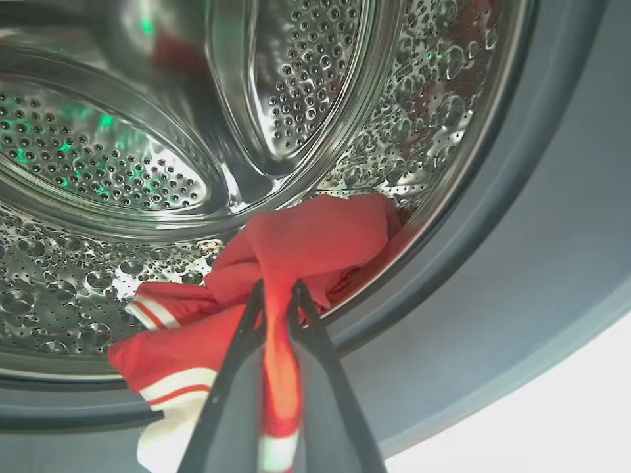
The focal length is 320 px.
So how far away from us is the point at [173, 183] in this picture in cm? Digits only.
=> 38.5
How much is the distance from the point at [173, 238] to the point at [173, 242] in cm? Digits only.
=> 0.6
distance camera the point at [213, 76]
In cm, please. Digits only.
=> 33.0
Need to know if the point at [179, 25] is further from the camera than the point at [206, 162].
=> no
